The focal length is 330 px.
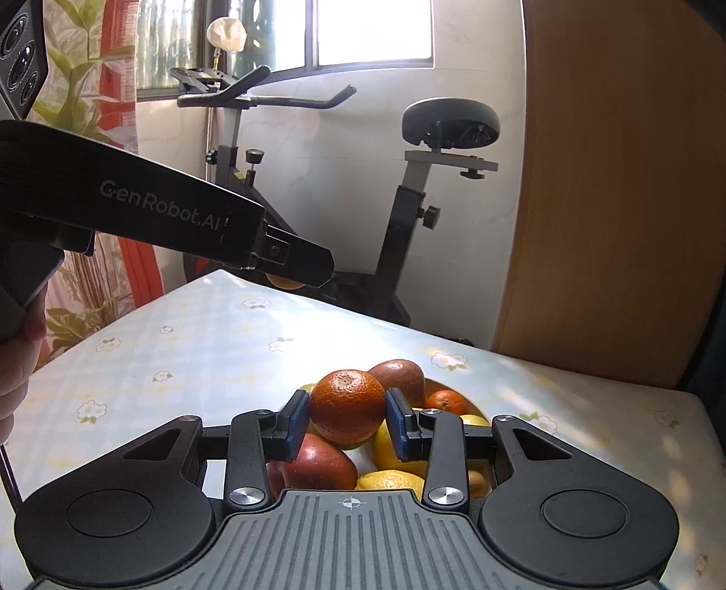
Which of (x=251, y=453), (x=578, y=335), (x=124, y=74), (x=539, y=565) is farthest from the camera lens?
(x=124, y=74)

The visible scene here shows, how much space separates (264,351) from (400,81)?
2.900ft

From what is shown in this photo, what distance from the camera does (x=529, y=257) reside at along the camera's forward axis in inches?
14.20

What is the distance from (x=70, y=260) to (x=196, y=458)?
2.707 ft

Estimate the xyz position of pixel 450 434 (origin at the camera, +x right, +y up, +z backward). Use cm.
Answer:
(2.8, -3.1, -8.4)

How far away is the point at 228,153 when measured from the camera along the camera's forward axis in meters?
0.878

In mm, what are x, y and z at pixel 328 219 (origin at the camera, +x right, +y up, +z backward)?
(-64, 341, -1150)

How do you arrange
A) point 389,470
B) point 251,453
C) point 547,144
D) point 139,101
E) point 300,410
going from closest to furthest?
point 251,453
point 300,410
point 389,470
point 547,144
point 139,101

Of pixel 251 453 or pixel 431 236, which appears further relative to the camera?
pixel 431 236

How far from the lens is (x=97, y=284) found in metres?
0.678

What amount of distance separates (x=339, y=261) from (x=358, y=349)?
0.815 meters

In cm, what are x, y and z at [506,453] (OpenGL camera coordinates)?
(3.7, -3.2, -6.9)

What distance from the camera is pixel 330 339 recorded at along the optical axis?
43.5cm

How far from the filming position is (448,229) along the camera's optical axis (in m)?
0.976

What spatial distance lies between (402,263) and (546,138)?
0.519m

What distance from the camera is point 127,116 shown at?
60.7 cm

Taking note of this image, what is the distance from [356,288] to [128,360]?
602 mm

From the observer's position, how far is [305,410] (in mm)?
128

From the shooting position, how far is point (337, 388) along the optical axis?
5.20 inches

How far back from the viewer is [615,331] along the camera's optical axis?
0.334 meters

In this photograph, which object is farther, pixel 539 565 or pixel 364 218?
pixel 364 218

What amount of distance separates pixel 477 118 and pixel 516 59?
0.431 m
